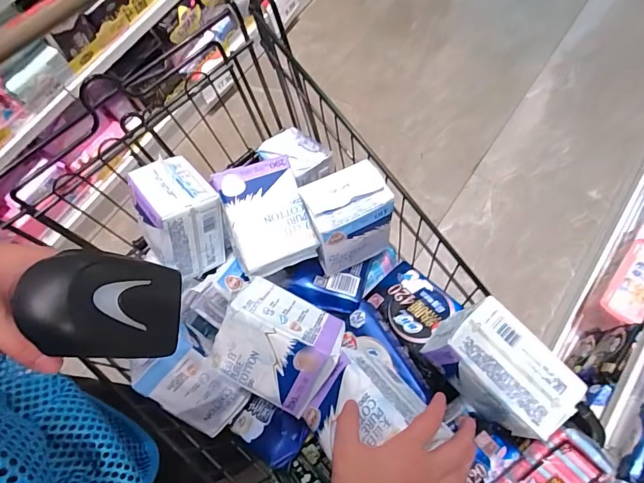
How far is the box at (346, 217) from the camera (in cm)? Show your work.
Endpoints: (314, 231), (394, 196)
True span ≈ 11.0 cm
Apparent span = √((394 - 314)² + (231 - 196)²) = 87 px
Focal length ≈ 410 px
Distance = focal length × true span / apparent span = 410 × 11.0 / 87 = 51.8 cm
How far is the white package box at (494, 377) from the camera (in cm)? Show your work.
Endpoints: (447, 318), (561, 426)
True span ≈ 16.7 cm
Apparent span = √((561 - 447)² + (426 - 318)²) = 157 px
Distance = focal length × true span / apparent span = 410 × 16.7 / 157 = 43.6 cm
